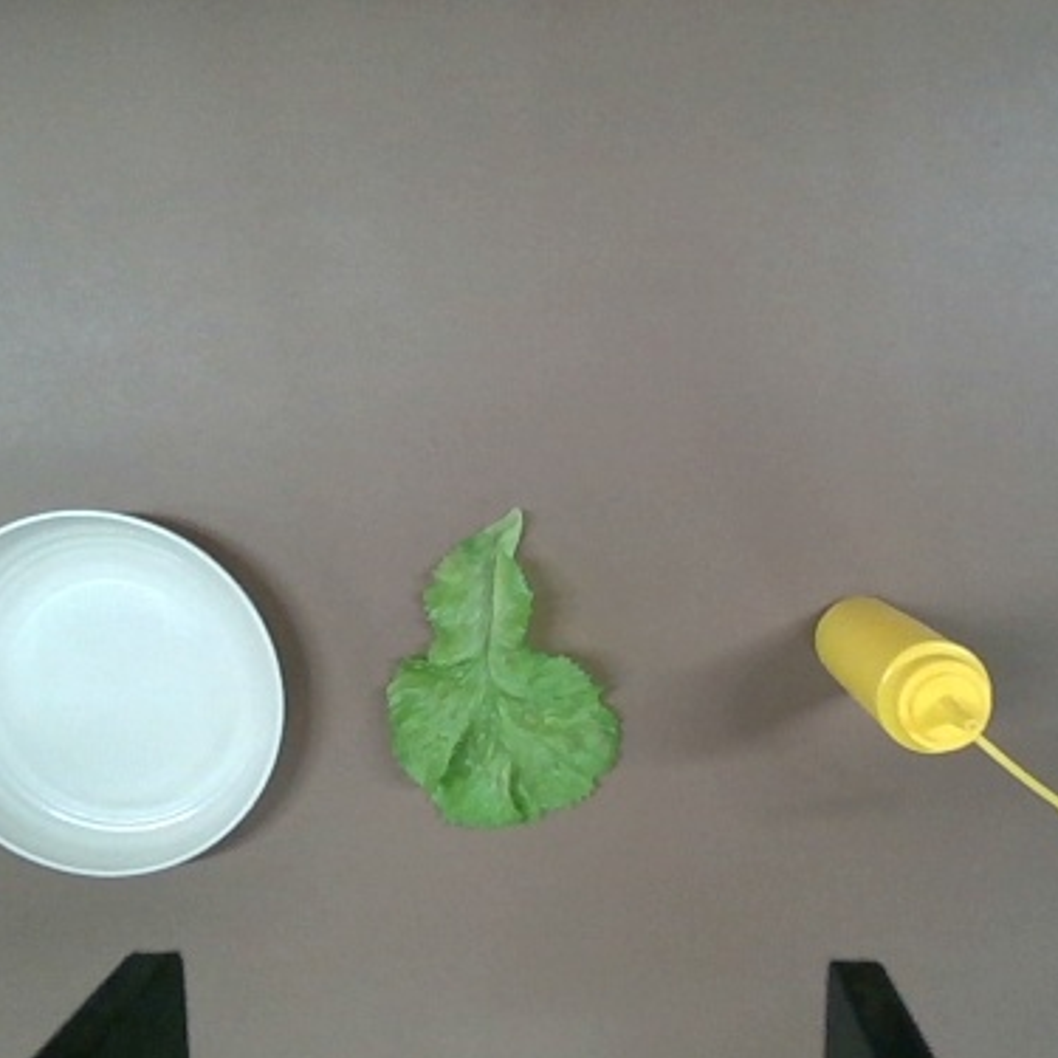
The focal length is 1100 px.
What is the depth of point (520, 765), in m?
0.587
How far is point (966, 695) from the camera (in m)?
0.438
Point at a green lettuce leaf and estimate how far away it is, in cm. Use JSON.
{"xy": [503, 723], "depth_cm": 58.0}
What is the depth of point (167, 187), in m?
0.551
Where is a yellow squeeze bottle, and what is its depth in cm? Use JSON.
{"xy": [923, 684], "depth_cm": 43.9}
